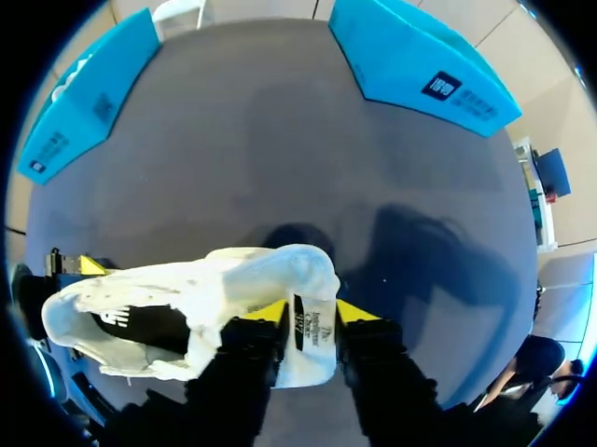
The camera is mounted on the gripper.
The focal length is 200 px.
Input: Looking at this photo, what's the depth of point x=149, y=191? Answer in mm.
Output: ~162 mm
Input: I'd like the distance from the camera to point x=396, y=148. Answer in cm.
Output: ~22.6 cm
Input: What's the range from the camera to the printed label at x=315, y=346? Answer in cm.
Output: ~10.4 cm
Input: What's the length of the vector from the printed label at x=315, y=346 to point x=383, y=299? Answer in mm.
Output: ~117 mm
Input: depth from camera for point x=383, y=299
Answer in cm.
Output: ~19.3 cm
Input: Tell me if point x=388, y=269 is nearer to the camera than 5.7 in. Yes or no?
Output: No
